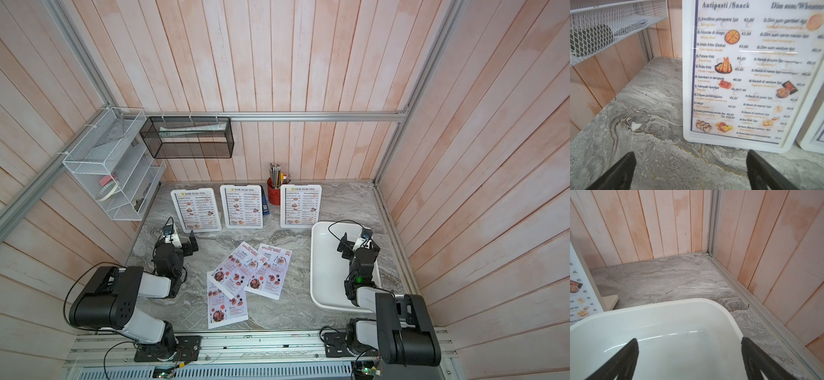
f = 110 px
1. Would the gripper still be short of the holder at (686,74) after advancing 100 millimeters in the direction it points? Reply YES or NO.
NO
2. To point the jaws dead-on at the holder at (686,74), how much should they move horizontally and vertically in the gripper's own frame? Reply in plain English.
5 millimeters left and 38 millimeters up, roughly.
